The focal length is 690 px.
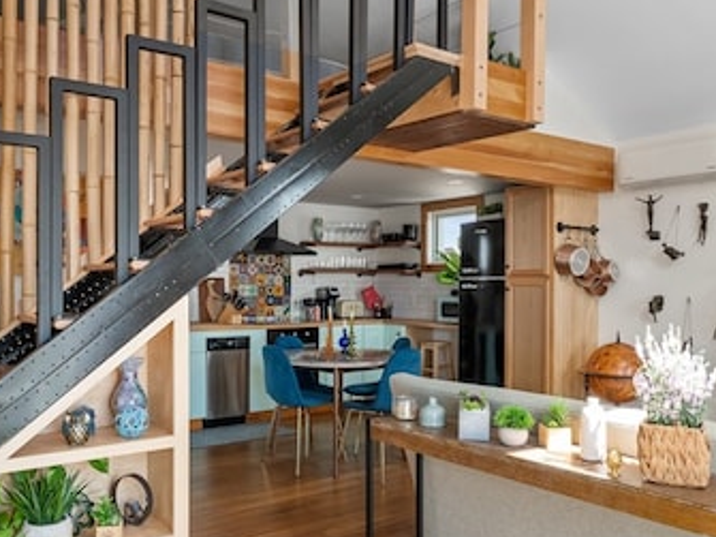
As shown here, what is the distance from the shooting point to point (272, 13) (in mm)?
4348

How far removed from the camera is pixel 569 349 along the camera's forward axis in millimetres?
5809

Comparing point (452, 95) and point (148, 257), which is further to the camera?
point (452, 95)

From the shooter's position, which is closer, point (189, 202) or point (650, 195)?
point (189, 202)

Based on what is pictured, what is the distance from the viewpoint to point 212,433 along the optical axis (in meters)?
5.90

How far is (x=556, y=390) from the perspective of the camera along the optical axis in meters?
5.72

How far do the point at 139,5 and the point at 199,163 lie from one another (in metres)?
1.49

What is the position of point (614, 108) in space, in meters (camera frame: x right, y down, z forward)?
(1.97, -1.24, 5.48)

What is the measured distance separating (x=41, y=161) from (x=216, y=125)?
169 centimetres

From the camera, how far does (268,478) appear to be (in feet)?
14.9

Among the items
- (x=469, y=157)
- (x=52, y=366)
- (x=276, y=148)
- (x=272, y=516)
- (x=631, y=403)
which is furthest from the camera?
(x=631, y=403)

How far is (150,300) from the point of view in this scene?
2.17m

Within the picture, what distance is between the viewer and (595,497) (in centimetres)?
211

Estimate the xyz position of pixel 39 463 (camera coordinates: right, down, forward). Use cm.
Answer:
(-100, 61, 213)

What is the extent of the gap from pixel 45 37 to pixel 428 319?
5.26m

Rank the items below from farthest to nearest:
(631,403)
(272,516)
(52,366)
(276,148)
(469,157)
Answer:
(631,403) > (469,157) > (272,516) > (276,148) > (52,366)

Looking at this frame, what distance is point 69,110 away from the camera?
309 cm

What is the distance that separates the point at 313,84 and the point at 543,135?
3.26 meters

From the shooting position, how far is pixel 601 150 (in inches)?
226

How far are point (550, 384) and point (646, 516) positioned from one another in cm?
379

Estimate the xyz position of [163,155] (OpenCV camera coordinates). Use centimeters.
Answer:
(-92, -53, 319)

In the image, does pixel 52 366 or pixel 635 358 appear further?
pixel 635 358

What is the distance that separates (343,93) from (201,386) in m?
3.81
